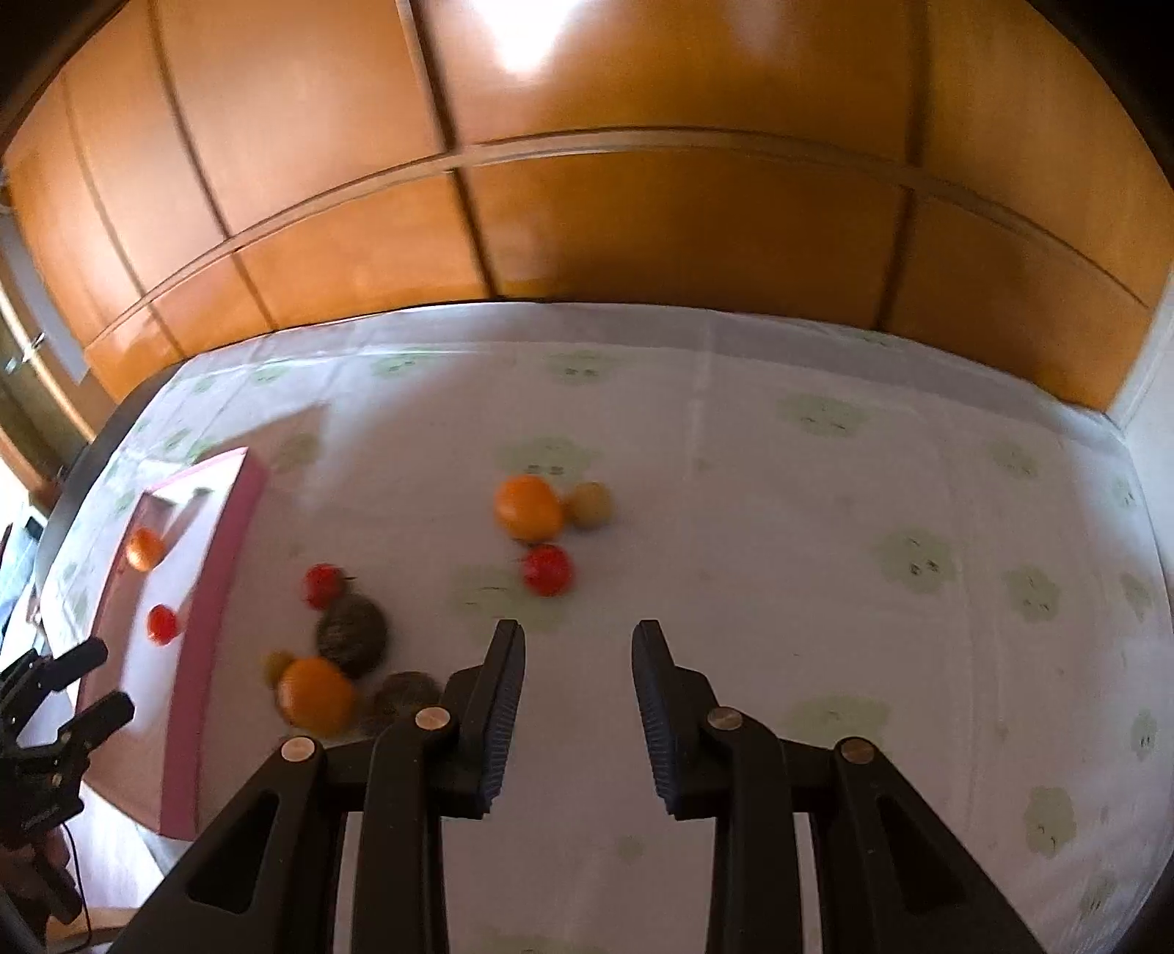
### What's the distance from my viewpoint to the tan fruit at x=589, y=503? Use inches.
9.2 in

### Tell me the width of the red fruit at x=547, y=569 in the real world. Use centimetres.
2.5 cm

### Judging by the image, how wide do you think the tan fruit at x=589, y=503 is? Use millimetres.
26 mm

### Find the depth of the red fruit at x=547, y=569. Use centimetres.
21.5 cm

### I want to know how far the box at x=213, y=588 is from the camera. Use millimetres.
229 mm

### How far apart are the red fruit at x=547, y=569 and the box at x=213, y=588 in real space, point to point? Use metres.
0.234 m

